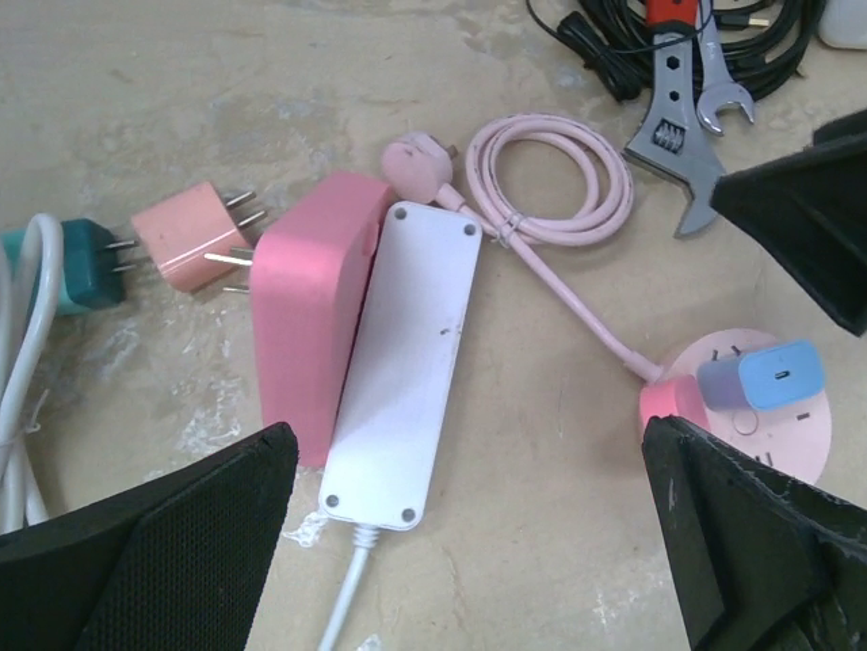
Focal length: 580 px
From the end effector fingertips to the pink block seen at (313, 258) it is ninety-four millimetres.
